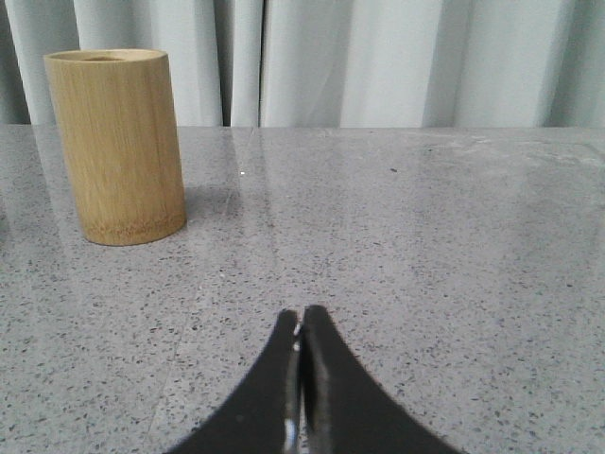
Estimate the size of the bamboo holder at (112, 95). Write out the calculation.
True size ≈ 14.5 cm
Opposite edges: (105, 50), (128, 244)
Size in pixels = √((128 - 105)² + (244 - 50)²) = 195 px
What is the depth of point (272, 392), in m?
0.08
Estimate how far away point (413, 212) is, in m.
0.40
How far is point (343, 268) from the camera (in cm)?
31.5
